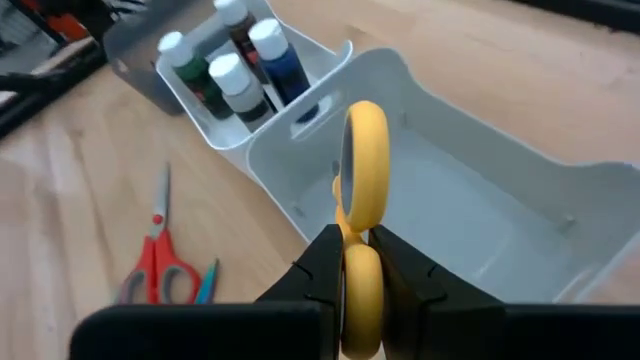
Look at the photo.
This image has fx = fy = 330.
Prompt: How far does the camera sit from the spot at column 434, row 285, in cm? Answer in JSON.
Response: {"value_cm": 6.5}

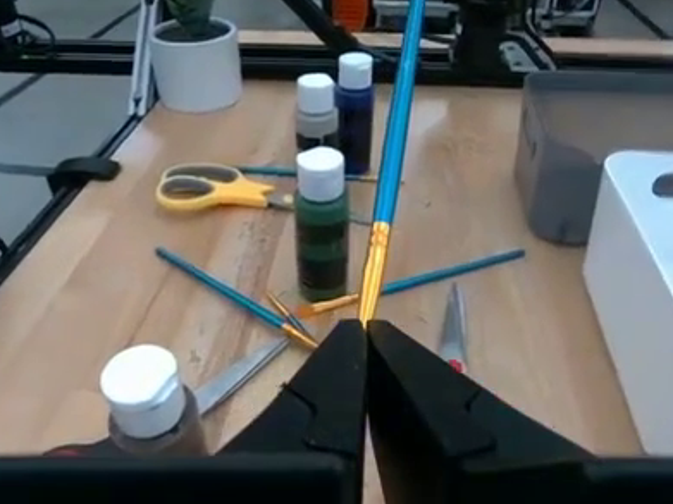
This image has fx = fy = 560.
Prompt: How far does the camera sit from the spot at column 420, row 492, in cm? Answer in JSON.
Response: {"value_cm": 7.1}

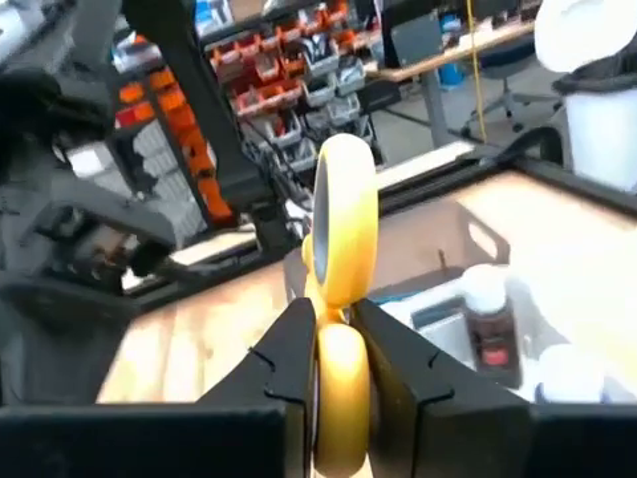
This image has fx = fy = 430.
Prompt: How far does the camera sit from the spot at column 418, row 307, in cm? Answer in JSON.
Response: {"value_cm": 34.3}

